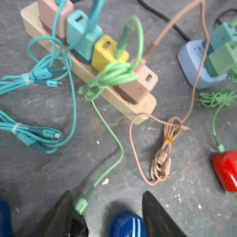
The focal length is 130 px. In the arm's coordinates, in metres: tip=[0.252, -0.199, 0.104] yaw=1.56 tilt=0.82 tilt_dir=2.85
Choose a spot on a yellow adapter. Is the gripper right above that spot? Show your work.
Yellow adapter: at (104, 53)
Where the gripper would land: (88, 180)
Offset right in the picture ≈ 0.003 m
Offset up in the picture ≈ 0.137 m
Picture right, in the arm's axes = (cos(yaw), sin(yaw)) = (cos(1.56), sin(1.56)) = (0.011, 1.000)
Picture up, in the arm's axes = (-sin(yaw), cos(yaw)) = (-1.000, 0.011)
Move = offset right × picture right + offset up × picture up = 0.003 × (0.011, 1.000) + 0.137 × (-1.000, 0.011) = (-0.137, 0.005) m
Target = tip + move = (0.252, -0.199) + (-0.137, 0.005) = (0.115, -0.194) m
Distance to move = √((-0.137)² + 0.005²) = 0.137 m
Lined up (within 0.02 m)? 0.137 ≥ 0.02, so no
